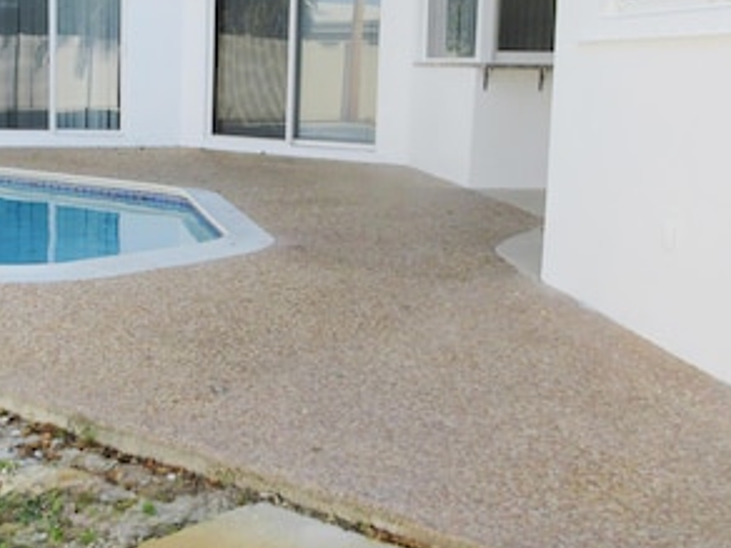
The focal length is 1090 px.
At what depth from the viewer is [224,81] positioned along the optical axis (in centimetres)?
1363

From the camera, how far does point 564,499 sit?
3534mm

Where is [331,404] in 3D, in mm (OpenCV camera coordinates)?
(-141, 508, 4325)

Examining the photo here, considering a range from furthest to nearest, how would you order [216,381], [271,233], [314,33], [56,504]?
[314,33] → [271,233] → [216,381] → [56,504]

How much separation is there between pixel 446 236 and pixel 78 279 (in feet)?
9.66

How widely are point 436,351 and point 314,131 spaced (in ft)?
27.5

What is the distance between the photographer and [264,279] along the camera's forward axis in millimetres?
6518

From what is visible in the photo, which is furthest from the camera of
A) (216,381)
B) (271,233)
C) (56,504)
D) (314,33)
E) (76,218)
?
(314,33)

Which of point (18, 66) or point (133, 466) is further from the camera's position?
point (18, 66)

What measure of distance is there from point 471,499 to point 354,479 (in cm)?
37

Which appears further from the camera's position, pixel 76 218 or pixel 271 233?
pixel 76 218

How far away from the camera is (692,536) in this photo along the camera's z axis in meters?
3.34

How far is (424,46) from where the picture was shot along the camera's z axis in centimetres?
1188

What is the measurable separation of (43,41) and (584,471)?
11304 mm

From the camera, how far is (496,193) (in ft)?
34.3

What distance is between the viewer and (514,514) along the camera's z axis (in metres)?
3.39

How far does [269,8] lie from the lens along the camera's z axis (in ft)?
43.2

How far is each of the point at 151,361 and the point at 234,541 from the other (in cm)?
167

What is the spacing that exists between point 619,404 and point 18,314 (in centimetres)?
290

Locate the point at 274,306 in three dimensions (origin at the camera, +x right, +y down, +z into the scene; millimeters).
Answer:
(-495, 173, 5846)

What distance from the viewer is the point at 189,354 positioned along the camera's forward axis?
16.1 feet

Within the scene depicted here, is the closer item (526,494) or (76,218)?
(526,494)

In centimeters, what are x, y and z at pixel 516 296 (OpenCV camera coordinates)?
(83, 12, 631)
